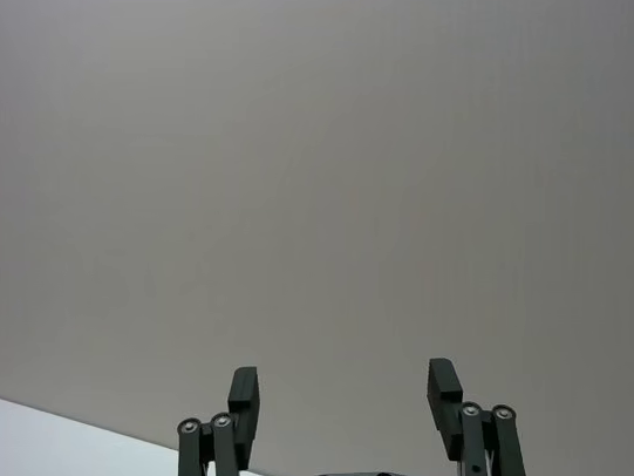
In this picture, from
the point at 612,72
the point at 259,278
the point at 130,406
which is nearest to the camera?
the point at 612,72

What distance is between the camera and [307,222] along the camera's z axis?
0.455m

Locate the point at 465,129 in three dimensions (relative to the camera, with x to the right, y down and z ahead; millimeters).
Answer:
(127, -92, 387)

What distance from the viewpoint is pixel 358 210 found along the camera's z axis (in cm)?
43.3

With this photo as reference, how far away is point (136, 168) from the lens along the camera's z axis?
1.669 feet

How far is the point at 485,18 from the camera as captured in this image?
1.220 feet

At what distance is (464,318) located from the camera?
0.393m

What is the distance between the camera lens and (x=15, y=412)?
590 millimetres

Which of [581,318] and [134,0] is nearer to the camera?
[581,318]

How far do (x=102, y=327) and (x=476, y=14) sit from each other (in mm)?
525

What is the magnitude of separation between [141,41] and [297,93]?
18.2cm

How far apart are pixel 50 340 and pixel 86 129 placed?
0.282 meters

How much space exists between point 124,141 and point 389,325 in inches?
13.53

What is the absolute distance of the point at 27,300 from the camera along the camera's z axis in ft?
1.995

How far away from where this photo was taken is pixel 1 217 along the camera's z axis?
603mm

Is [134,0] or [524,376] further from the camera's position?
[134,0]

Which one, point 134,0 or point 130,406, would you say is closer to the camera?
point 134,0

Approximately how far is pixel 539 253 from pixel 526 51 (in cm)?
16.4

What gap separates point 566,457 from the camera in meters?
0.359

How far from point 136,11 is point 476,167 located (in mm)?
375

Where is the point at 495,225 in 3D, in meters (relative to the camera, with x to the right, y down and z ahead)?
(0.149, -0.010, 0.378)

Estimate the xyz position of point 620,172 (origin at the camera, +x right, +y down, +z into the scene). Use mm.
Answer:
(229, -49, 336)

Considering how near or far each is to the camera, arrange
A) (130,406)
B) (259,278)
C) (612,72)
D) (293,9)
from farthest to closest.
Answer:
1. (130,406)
2. (259,278)
3. (293,9)
4. (612,72)
